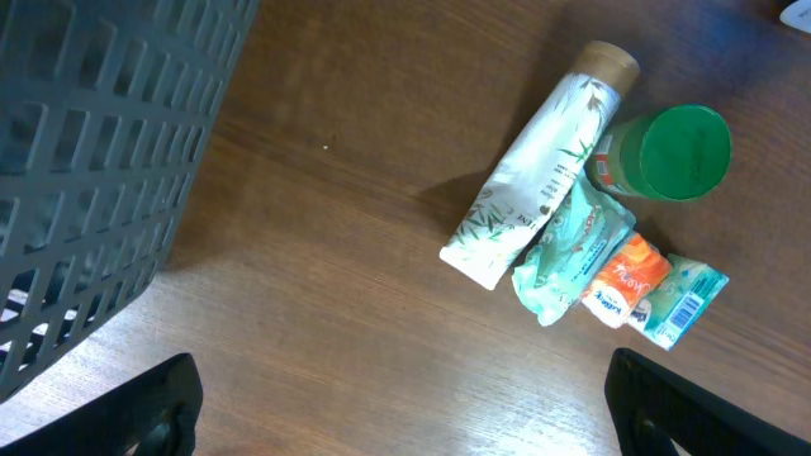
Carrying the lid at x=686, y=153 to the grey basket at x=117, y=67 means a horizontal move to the left in the frame.
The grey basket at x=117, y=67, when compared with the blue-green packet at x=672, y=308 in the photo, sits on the left.
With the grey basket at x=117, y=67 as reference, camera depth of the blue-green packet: farther.
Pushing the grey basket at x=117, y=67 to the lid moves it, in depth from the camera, farther
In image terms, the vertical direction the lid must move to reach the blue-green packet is down.
